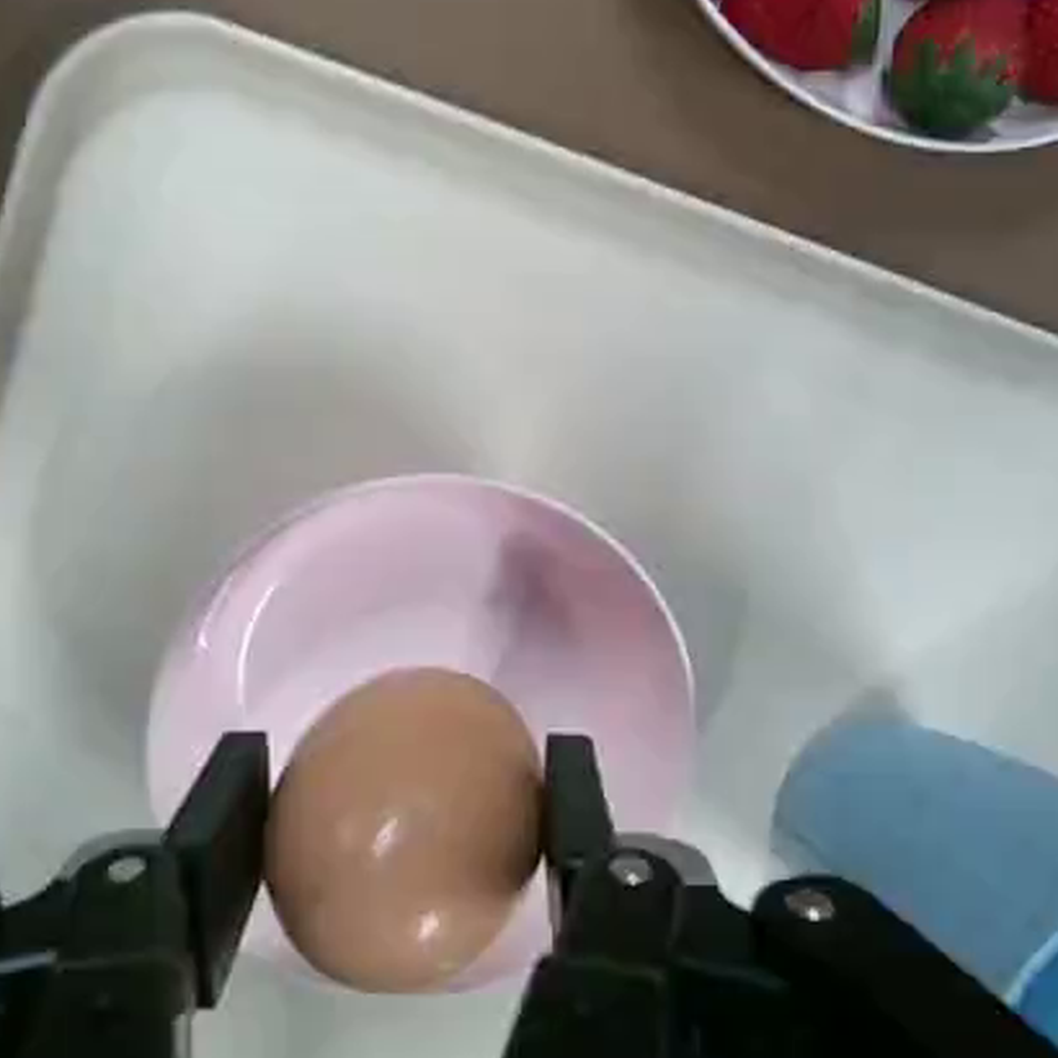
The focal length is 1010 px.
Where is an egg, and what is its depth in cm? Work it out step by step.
Location: (398, 785)
Edge pixels: (403, 672), (403, 992)
Apparent span = 992 - 672 = 320 px
Real span: about 4.4 cm
Depth = focal length * real span / apparent span = 1010 * 4.4 / 320 = 13.9 cm
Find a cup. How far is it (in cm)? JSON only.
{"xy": [989, 883], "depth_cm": 20.6}
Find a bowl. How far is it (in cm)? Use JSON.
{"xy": [525, 587], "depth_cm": 24.1}
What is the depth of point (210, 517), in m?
0.246
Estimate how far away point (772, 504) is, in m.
0.268
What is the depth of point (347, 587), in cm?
23.6
